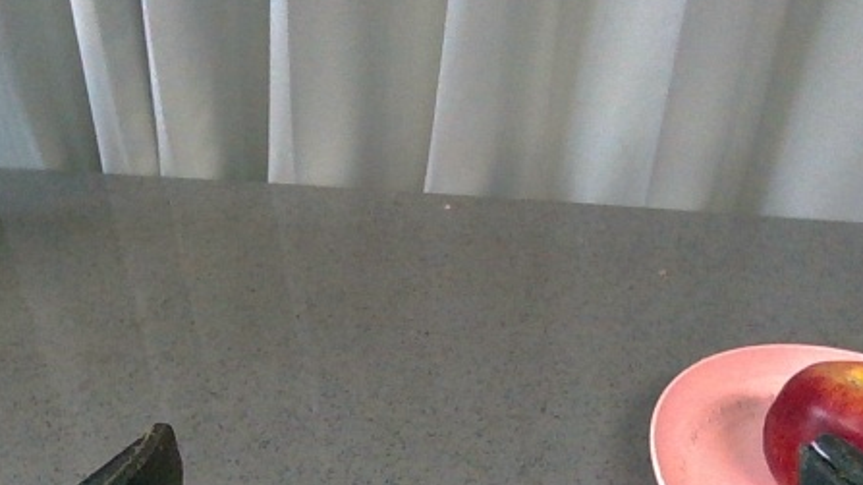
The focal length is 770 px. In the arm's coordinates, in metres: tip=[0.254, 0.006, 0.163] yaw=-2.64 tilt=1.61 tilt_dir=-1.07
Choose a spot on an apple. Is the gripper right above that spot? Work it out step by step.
Apple: pixel (852, 418)
Where the gripper would land: below the picture
Offset right in the picture ≈ 0.209 m
Offset up in the picture ≈ 0.217 m
Picture right, in the arm's axes = (cos(yaw), sin(yaw)) = (cos(-2.64), sin(-2.64)) = (-0.877, -0.481)
Picture up, in the arm's axes = (-sin(yaw), cos(yaw)) = (0.481, -0.877)
Move = offset right × picture right + offset up × picture up = 0.209 × (-0.877, -0.481) + 0.217 × (0.481, -0.877) = (-0.079, -0.291) m
New position = tip + move = (0.254, 0.006) + (-0.079, -0.291) = (0.175, -0.285) m
Length of the move = √((-0.079)² + (-0.291)²) = 0.302 m
Lined up (within 0.02 m)? 0.302 ≥ 0.02, so no
